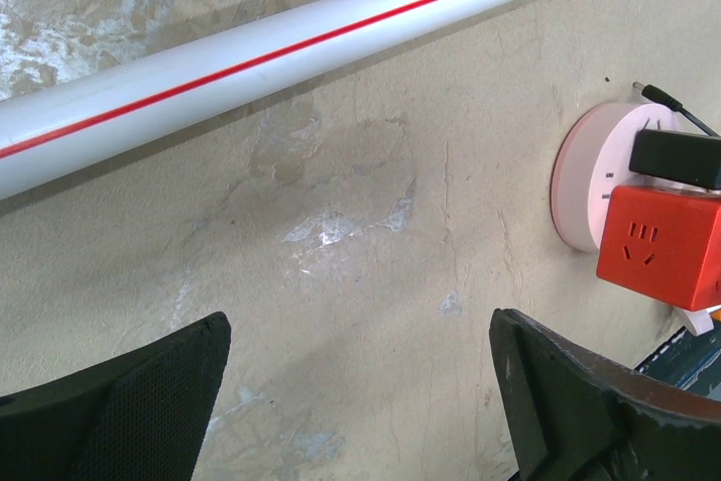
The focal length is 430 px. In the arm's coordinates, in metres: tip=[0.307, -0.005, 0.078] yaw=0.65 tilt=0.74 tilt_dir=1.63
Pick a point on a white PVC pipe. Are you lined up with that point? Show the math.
White PVC pipe: pixel (28, 140)
Where the gripper would land if lowered vertically: (305, 263)
Gap right in the picture ≈ -0.091 m
Gap up in the picture ≈ 0.058 m
Picture right, in the arm's axes = (cos(yaw), sin(yaw)) = (cos(0.65), sin(0.65)) = (0.796, 0.605)
Picture up, in the arm's axes = (-sin(yaw), cos(yaw)) = (-0.605, 0.796)
Move = gap right · picture right + gap up · picture up = -0.091 · (0.796, 0.605) + 0.058 · (-0.605, 0.796) = (-0.108, -0.009) m
Target = tip + move = (0.307, -0.005) + (-0.108, -0.009) = (0.199, -0.014) m
Length of the move = √((-0.108)² + (-0.009)²) = 0.108 m
Lined up (within 0.02 m)? 0.108 ≥ 0.02, so no
